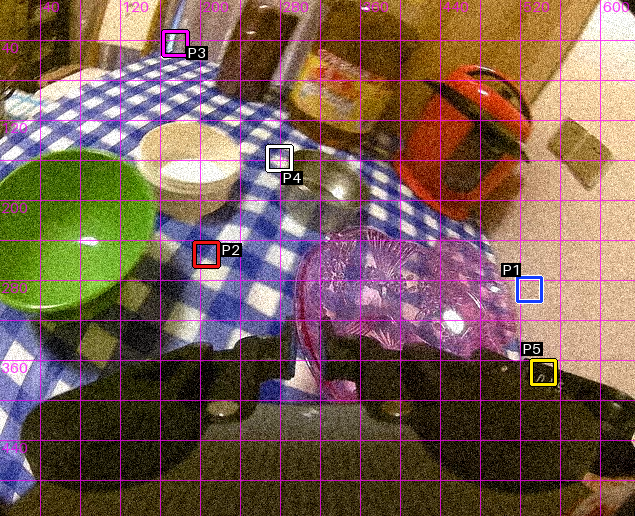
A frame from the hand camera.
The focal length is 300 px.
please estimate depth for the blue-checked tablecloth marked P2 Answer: around 27.3 cm
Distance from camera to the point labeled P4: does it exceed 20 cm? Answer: yep
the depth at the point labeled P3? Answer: around 120.3 cm
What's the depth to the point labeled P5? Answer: around 11.2 cm
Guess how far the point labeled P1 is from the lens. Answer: around 41.5 cm
